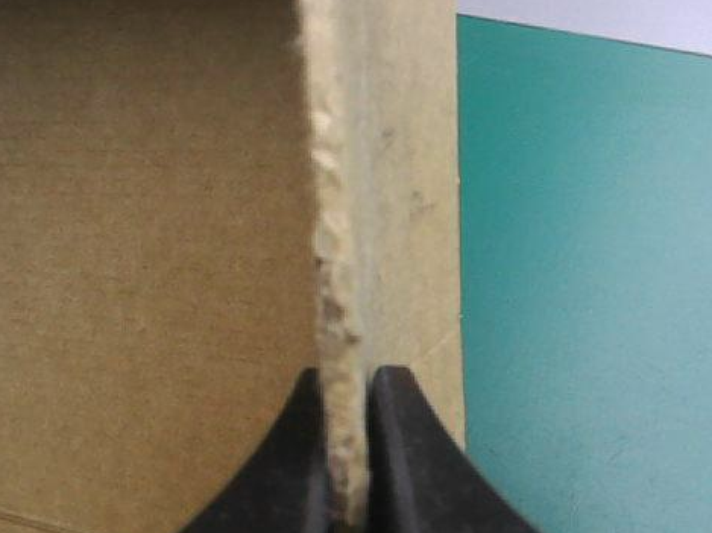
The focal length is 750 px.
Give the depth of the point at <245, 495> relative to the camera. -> Roughly 8.2 cm.
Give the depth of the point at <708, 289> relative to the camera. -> Roughly 48.3 cm.
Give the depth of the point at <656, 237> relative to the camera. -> Roughly 50.8 cm.
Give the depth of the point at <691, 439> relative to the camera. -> Roughly 44.6 cm.
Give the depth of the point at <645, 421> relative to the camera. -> Roughly 45.8 cm.
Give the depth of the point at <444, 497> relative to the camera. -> Roughly 8.3 cm.
